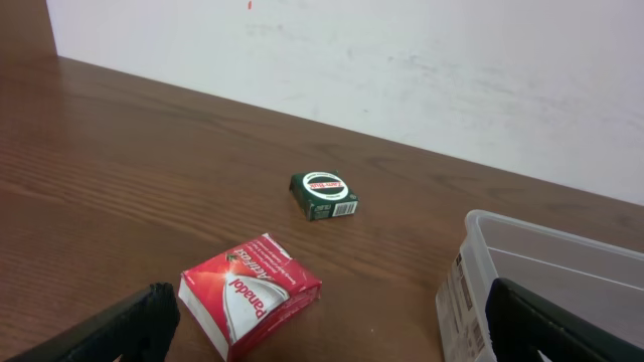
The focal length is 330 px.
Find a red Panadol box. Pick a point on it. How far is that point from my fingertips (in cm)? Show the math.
Where the fingertips would meet: at (320, 297), depth ~ 9.5 cm
Red Panadol box: at (247, 290), depth ~ 24.0 cm
Ahead = object depth - fingertip depth = 24.0 - 9.5 = 14.5 cm
Right of the fingertips ~ -5.6 cm
Down from the fingertips ~ 4.6 cm
Distance = sqrt(ahead**2 + right**2 + down**2) = sqrt(14.5**2 + (-5.6)**2 + 4.6**2) = 16.2 cm
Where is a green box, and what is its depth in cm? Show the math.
Location: (325, 196)
Edge pixels: (294, 198), (351, 190)
Apparent span = sqrt((351 - 294)**2 + (198 - 190)**2) = 58 px
Actual span ~ 6.9 cm
Distance from the camera = focal length * actual span / apparent span = 330 * 6.9 / 58 = 39.3 cm
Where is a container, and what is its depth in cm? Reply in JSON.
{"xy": [585, 273], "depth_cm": 28.9}
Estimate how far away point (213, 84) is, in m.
0.605
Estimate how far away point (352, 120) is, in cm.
60.9
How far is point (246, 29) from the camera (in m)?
0.546
